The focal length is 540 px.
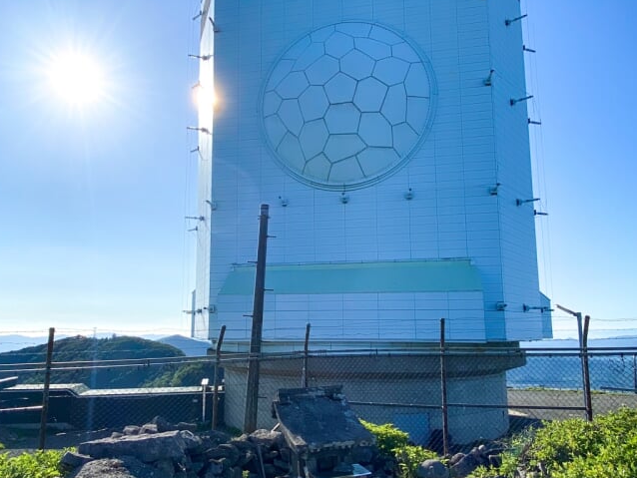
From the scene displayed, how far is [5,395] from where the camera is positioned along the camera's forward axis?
15956 mm

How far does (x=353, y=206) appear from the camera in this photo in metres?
18.2

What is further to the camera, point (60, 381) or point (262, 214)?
point (60, 381)

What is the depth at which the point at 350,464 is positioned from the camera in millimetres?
6507

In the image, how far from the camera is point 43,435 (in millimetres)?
7625

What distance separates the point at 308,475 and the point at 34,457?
3.03 metres

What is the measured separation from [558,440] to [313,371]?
1108cm

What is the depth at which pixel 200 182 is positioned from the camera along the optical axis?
22006 mm

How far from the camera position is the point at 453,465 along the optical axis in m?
9.42

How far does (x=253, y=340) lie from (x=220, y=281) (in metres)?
6.44

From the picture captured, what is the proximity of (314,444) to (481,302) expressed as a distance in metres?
11.8

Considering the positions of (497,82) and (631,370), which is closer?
(631,370)

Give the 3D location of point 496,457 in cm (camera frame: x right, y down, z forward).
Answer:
(305, 379, 932)

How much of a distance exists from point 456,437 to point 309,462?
11829 mm

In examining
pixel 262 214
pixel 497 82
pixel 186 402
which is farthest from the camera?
pixel 497 82

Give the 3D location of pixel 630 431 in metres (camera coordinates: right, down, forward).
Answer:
(3.40, 2.12, 6.00)

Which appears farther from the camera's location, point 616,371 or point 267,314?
point 267,314

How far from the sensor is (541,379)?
584 inches

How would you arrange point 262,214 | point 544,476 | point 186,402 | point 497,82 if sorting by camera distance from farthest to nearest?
point 497,82 → point 186,402 → point 262,214 → point 544,476

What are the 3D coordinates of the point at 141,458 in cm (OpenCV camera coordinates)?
(-202, 250, 597)

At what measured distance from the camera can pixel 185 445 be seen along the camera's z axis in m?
6.63

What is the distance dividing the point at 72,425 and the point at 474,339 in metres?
12.2

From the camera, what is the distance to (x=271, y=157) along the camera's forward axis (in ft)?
62.1
